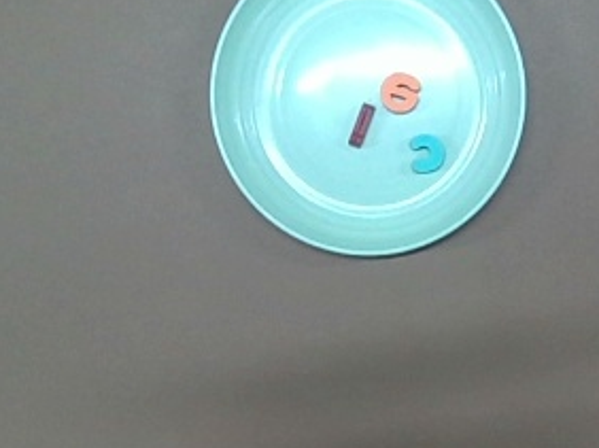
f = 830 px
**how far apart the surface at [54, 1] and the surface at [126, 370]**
24.8 cm

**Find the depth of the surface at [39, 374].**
58.7 cm

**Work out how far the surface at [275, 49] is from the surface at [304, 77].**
2.5 cm

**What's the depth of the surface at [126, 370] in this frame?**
57.9 cm

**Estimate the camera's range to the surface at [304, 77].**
54.0 cm

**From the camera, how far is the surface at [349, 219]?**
53.9 cm

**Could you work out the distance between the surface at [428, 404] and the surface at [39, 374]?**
26.8 cm

